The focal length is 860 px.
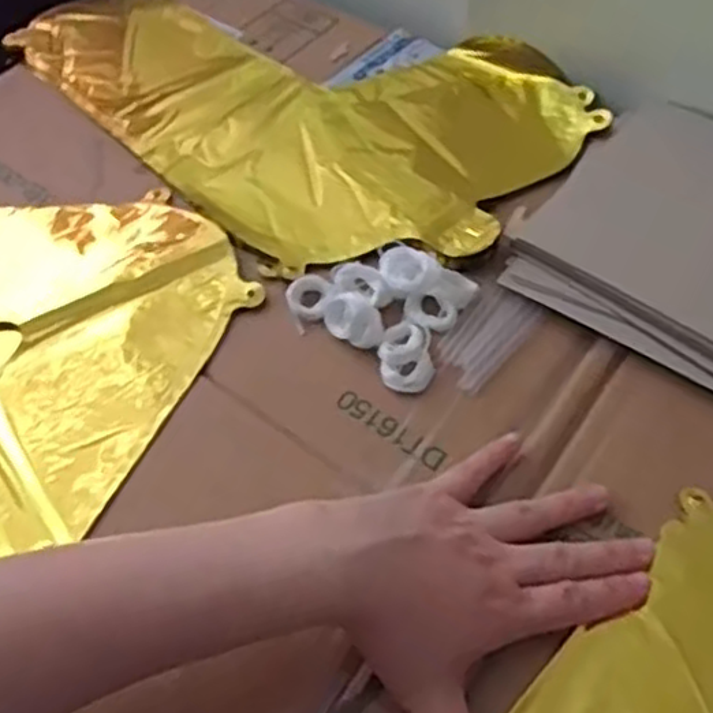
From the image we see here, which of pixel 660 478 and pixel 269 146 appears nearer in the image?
pixel 660 478

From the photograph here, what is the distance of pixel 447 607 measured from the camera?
35.2cm

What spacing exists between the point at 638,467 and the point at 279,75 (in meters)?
0.373

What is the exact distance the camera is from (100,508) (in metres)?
0.425

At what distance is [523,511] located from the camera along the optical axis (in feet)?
1.341

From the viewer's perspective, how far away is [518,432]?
44.7 cm

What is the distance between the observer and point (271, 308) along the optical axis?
0.491 metres

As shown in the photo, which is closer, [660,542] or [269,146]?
[660,542]

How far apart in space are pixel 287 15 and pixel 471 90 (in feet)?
0.558

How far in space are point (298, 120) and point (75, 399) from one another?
0.828ft

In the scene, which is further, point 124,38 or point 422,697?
point 124,38

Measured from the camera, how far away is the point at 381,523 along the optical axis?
36.0 centimetres

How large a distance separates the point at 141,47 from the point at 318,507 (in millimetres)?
448

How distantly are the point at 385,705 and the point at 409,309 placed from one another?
0.689 ft

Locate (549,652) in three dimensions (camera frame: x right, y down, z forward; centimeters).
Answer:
(8.3, 12.7, 38.6)

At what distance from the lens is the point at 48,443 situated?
1.450ft

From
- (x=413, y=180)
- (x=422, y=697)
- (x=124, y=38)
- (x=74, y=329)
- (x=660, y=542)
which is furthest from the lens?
(x=124, y=38)

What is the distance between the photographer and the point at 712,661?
384mm

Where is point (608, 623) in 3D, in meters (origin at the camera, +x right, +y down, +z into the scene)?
(0.110, 0.116, 0.392)

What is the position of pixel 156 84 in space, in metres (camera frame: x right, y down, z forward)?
(-0.147, -0.201, 0.618)

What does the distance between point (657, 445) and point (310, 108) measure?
32.1 centimetres

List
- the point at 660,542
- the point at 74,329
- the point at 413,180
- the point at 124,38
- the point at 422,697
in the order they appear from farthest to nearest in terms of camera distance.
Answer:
the point at 124,38 → the point at 413,180 → the point at 74,329 → the point at 660,542 → the point at 422,697

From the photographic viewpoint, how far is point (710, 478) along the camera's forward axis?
43.6cm
